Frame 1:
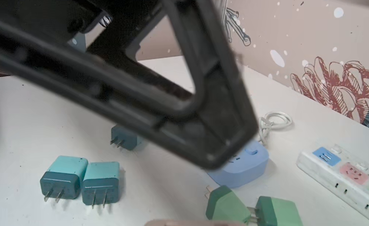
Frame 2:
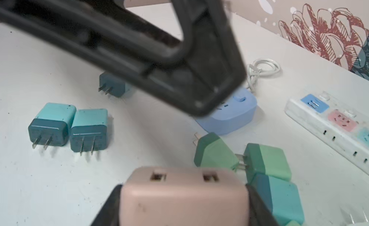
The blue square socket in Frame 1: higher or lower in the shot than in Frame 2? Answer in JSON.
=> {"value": "lower"}
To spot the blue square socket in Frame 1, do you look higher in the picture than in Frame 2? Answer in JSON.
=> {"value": "no"}
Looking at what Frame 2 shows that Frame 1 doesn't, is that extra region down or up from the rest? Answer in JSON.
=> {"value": "down"}
